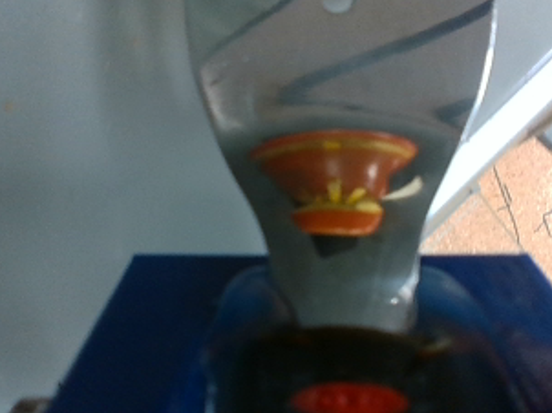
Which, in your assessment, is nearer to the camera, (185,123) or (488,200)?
(185,123)

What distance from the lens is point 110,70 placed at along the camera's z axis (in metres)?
0.146

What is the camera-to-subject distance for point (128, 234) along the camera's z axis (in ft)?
0.475

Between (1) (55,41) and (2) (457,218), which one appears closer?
(1) (55,41)

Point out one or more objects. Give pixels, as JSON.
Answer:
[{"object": "blue handle", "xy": [136, 337]}]

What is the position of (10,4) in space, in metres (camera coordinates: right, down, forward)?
(-0.068, -0.052, 0.144)

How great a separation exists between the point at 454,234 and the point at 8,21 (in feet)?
1.122

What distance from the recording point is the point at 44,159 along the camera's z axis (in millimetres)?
143

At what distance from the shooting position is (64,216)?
0.143m

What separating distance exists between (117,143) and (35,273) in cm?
3.9

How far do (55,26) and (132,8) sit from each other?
20mm

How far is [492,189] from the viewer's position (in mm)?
419

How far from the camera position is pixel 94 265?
144 millimetres

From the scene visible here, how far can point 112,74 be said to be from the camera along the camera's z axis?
0.146 meters

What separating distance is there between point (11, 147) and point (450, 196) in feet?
0.388

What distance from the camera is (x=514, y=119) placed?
0.165 metres

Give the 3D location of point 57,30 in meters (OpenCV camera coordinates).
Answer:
(-0.056, -0.045, 0.145)
